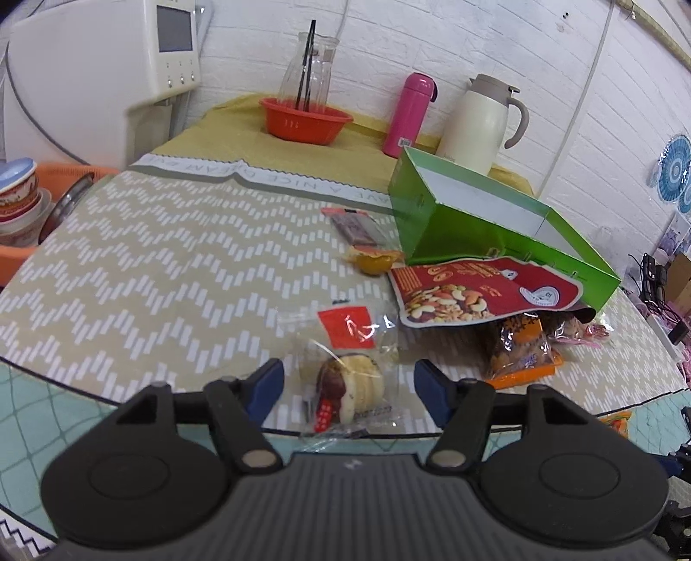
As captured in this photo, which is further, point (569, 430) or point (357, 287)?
point (357, 287)

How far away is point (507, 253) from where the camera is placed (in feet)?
0.918

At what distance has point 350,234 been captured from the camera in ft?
0.971

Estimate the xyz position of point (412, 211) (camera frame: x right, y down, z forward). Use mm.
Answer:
(56, -75, 311)

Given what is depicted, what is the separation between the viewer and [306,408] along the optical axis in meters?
0.157

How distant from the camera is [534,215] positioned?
0.473 metres

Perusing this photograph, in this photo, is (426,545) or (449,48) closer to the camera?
(426,545)

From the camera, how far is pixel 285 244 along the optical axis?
0.268 metres

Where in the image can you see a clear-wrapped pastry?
(352,384)

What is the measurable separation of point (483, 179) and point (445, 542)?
48.5 cm

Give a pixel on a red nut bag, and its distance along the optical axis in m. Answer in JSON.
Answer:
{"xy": [484, 294], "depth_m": 0.203}

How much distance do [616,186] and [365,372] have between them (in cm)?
118.5

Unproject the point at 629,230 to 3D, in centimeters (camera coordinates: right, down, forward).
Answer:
(109.2, -22.4, 92.3)

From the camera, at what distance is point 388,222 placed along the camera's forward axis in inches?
14.22

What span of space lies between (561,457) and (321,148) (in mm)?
570

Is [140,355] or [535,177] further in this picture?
[535,177]

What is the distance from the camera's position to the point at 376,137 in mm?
687

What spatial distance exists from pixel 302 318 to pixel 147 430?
148 mm

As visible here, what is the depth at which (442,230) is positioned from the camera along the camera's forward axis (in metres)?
0.268
